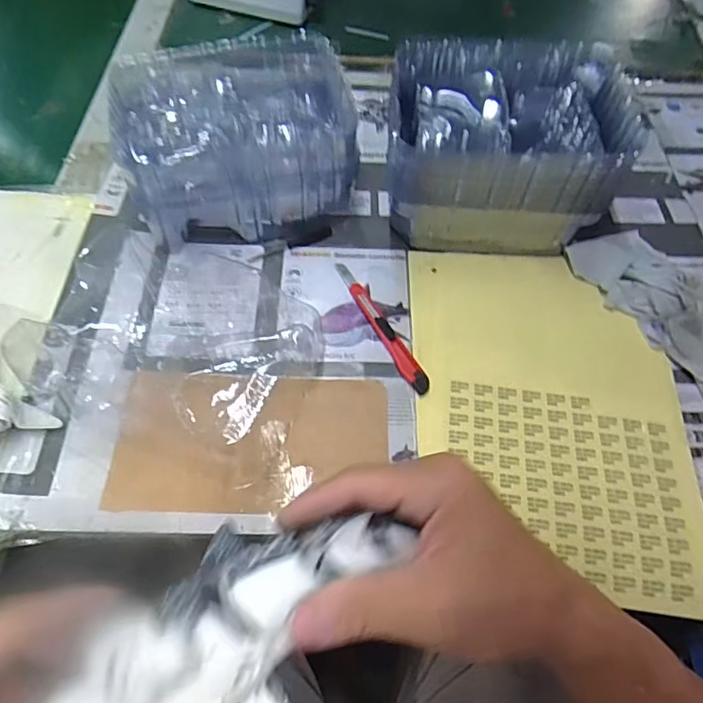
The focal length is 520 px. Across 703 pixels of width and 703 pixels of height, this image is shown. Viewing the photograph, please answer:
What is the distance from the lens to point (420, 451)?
0.403 metres

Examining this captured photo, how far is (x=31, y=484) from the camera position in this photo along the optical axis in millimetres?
375

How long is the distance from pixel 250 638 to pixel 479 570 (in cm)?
9.9

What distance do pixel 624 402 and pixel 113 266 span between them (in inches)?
18.41

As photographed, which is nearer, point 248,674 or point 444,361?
point 248,674

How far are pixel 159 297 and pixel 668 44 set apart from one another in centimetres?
77.4

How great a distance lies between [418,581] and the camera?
0.219m

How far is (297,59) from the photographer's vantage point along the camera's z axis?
51.5 centimetres

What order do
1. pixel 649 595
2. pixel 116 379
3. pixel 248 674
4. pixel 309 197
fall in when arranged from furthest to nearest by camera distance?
pixel 309 197 > pixel 116 379 > pixel 649 595 > pixel 248 674

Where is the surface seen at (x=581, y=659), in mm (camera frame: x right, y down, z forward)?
(101, 135, 227)

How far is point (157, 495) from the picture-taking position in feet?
1.245

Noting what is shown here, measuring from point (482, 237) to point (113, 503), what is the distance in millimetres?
382

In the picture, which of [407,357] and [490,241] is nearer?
[407,357]

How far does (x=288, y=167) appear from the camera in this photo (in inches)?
17.96

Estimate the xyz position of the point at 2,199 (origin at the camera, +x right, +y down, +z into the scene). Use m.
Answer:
(-0.348, -0.151, 0.516)

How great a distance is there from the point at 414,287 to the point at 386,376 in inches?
4.00

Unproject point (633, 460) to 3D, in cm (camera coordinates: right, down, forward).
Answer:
(21.9, 8.5, 40.2)

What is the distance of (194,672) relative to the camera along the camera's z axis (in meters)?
0.201

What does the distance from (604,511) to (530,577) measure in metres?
0.184

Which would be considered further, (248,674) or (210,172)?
(210,172)

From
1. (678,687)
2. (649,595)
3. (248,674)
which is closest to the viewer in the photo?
(248,674)

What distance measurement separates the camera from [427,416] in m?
0.417

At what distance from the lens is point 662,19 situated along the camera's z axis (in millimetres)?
761
